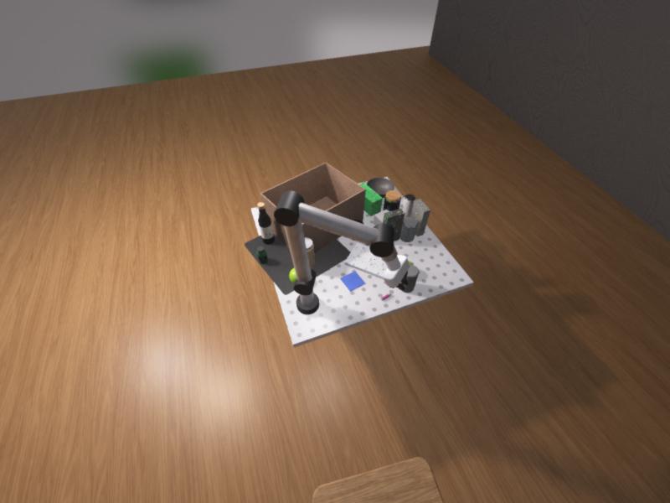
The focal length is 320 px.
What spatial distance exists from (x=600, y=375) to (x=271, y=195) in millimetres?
2104

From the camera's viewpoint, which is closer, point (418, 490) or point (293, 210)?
point (293, 210)

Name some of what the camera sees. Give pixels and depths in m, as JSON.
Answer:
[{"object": "tile", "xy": [353, 281], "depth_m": 1.428}, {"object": "bottle", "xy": [265, 225], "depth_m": 1.484}, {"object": "box", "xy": [420, 215], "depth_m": 1.532}]

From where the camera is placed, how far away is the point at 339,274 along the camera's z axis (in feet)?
4.788

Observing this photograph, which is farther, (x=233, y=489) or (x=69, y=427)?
(x=69, y=427)

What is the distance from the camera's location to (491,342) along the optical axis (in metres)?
1.974

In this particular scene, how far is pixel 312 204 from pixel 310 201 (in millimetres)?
26

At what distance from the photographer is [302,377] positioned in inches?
72.08

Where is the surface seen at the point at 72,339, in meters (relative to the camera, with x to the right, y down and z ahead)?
(-1.631, 0.549, 1.985)

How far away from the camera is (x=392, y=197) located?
1.659m

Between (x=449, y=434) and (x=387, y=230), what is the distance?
4.160 ft

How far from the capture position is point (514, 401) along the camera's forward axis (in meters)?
1.747

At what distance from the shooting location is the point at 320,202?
5.875 ft

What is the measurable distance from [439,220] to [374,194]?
121.7 centimetres

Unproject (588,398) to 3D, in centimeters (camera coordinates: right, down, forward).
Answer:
(139.2, 80.8, 175.5)

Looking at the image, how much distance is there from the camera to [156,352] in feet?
6.335

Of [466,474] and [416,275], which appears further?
[466,474]

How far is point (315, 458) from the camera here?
1.571 m
